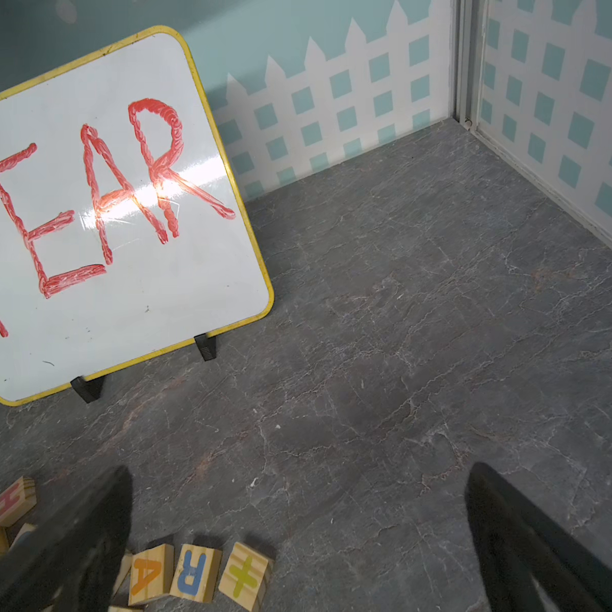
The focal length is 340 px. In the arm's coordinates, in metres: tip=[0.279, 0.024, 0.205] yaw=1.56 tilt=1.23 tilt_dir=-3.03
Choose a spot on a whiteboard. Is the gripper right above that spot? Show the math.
Whiteboard: pixel (152, 275)
Where the gripper would land: (389, 578)
Gap right in the image ≈ -0.203 m
Gap up in the image ≈ 0.239 m
Image right, in the arm's axes = (cos(yaw), sin(yaw)) = (cos(1.56), sin(1.56)) = (0.011, 1.000)
Image up, in the arm's axes = (-sin(yaw), cos(yaw)) = (-1.000, 0.011)
Move = gap right × image right + gap up × image up = -0.203 × (0.011, 1.000) + 0.239 × (-1.000, 0.011) = (-0.241, -0.200) m
New position = tip + move = (0.279, 0.024) + (-0.241, -0.200) = (0.038, -0.176) m
Distance to move = √((-0.241)² + (-0.200)²) = 0.313 m
Lined up (within 0.02 m)? 0.313 ≥ 0.02, so no
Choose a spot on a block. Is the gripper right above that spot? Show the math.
Block: pixel (193, 583)
Where the gripper would land: (389, 578)
Gap right in the image ≈ -0.142 m
Gap up in the image ≈ -0.002 m
Image right, in the arm's axes = (cos(yaw), sin(yaw)) = (cos(1.56), sin(1.56)) = (0.011, 1.000)
Image up, in the arm's axes = (-sin(yaw), cos(yaw)) = (-1.000, 0.011)
Move = gap right × image right + gap up × image up = -0.142 × (0.011, 1.000) + (-0.002) × (-1.000, 0.011) = (0.000, -0.142) m
New position = tip + move = (0.279, 0.024) + (0.000, -0.142) = (0.279, -0.118) m
Distance to move = √(0.000² + (-0.142)²) = 0.142 m
Lined up (within 0.02 m)? 0.142 ≥ 0.02, so no
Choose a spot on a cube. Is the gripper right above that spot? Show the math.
Cube: pixel (152, 566)
Where the gripper would land: (389, 578)
Gap right in the image ≈ -0.181 m
Gap up in the image ≈ 0.008 m
Image right, in the arm's axes = (cos(yaw), sin(yaw)) = (cos(1.56), sin(1.56)) = (0.011, 1.000)
Image up, in the arm's axes = (-sin(yaw), cos(yaw)) = (-1.000, 0.011)
Move = gap right × image right + gap up × image up = -0.181 × (0.011, 1.000) + 0.008 × (-1.000, 0.011) = (-0.010, -0.181) m
New position = tip + move = (0.279, 0.024) + (-0.010, -0.181) = (0.269, -0.157) m
Distance to move = √((-0.010)² + (-0.181)²) = 0.181 m
Lined up (within 0.02 m)? 0.181 ≥ 0.02, so no
